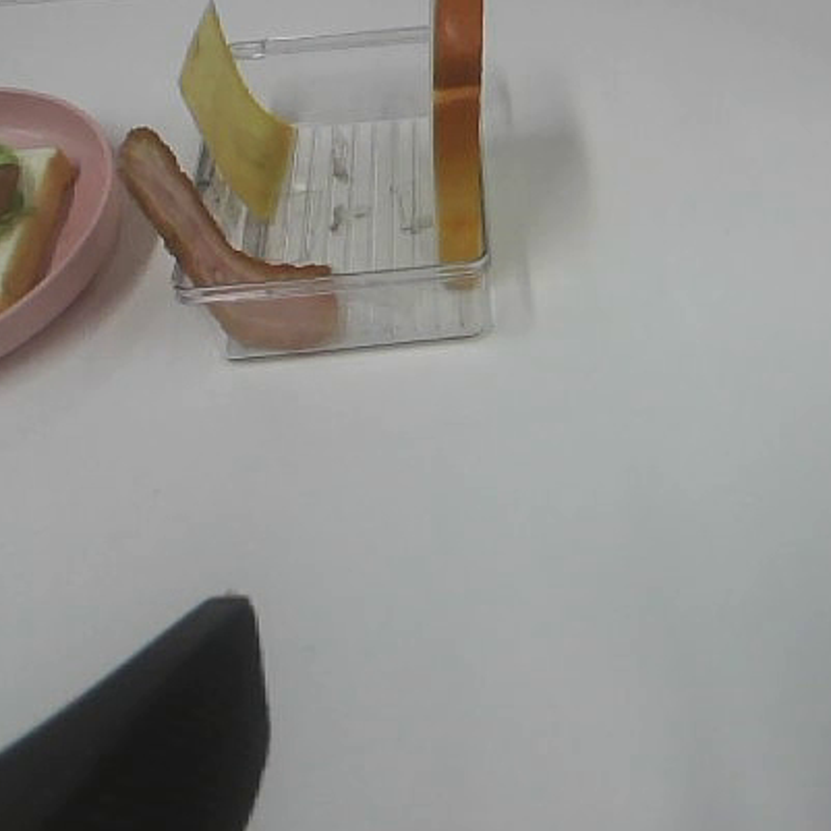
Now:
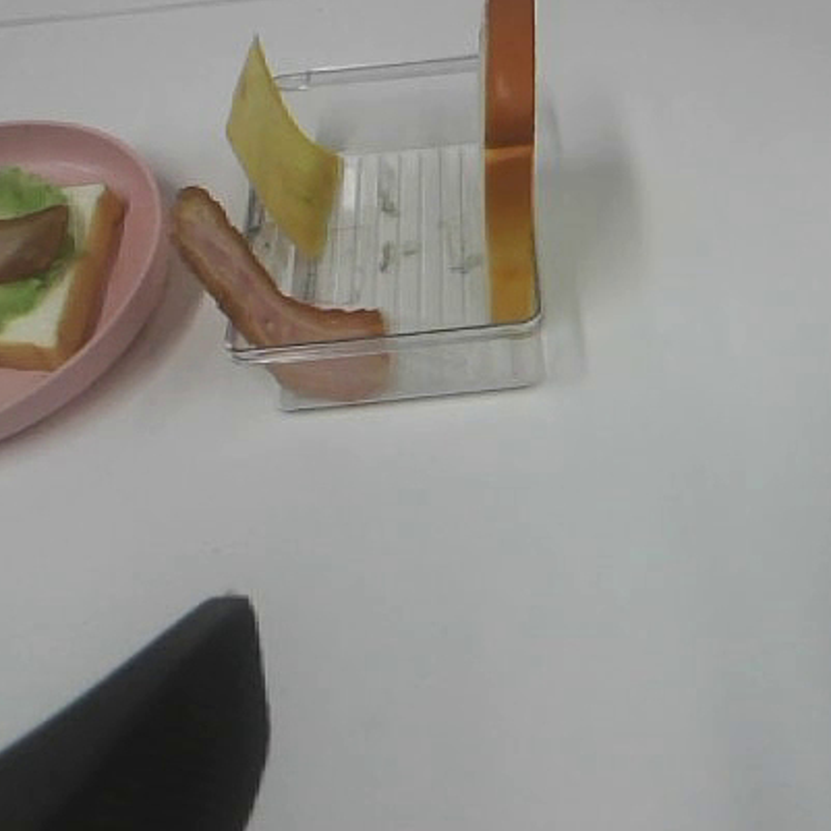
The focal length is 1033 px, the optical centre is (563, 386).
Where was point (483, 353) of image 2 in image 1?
[432, 301]
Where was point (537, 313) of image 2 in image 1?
[485, 256]
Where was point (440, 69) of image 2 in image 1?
[393, 39]
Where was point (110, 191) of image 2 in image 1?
[62, 155]
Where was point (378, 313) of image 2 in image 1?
[328, 268]
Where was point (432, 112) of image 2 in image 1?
[385, 85]
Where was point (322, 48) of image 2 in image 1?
[278, 29]
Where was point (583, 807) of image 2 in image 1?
[524, 724]
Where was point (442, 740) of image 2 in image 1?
[384, 665]
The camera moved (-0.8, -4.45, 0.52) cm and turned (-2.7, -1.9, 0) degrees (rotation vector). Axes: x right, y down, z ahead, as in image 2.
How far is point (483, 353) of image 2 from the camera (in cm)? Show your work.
Match in image 1: (432, 301)
Lens distortion: small
Without the rotation = (432, 301) rotated by (2.7, 1.9, 0) degrees = (466, 252)
Disparity in y = 252 - 353 = -101 px
Pixels from centre = 252 - 386 = -134 px
Depth = (focal length · move down - pixels from centre · move ahead) / disparity = (1033 · (-4.45) - (-134) · 0.52) / (-101) = (-4596.85 - (-69.68)) / (-101) = -4527.17 / (-101) = 44.8 cm
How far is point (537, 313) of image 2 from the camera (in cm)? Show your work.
Match in image 1: (485, 256)
Lens distortion: small
Without the rotation = (485, 256) rotated by (2.7, 1.9, 0) degrees = (519, 207)
Disparity in y = 207 - 313 = -106 px
Pixels from centre = 207 - 386 = -179 px
Depth = (focal length · move down - pixels from centre · move ahead) / disparity = (1033 · (-4.45) - (-179) · 0.52) / (-106) = (-4596.85 - (-93.08)) / (-106) = -4503.77 / (-106) = 42.5 cm
